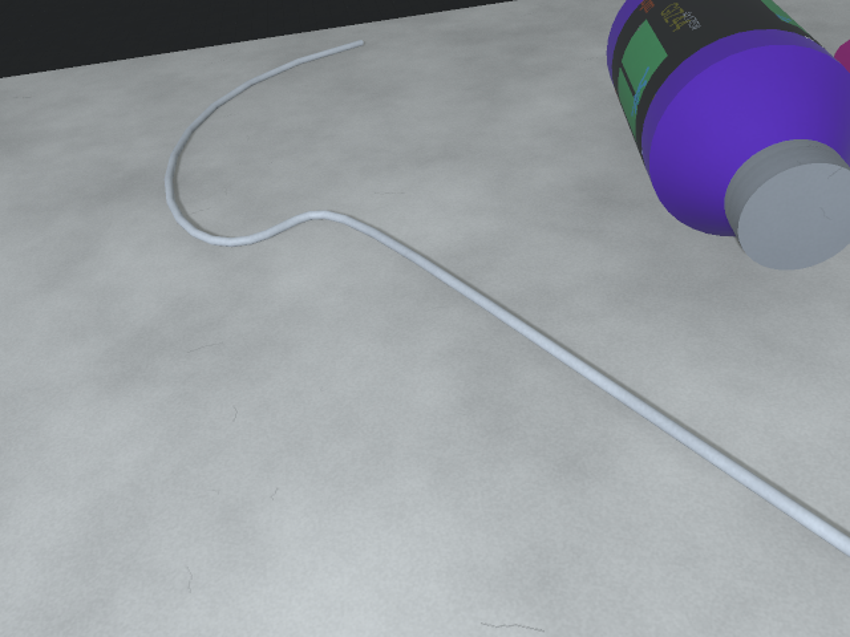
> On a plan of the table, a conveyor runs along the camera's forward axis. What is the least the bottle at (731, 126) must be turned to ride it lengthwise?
7°.
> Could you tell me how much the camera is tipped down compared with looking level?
37°.
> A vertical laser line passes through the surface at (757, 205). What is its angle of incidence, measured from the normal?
90°.
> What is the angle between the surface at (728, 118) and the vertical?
41°.
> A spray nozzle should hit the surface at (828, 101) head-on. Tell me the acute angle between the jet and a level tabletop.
45°.
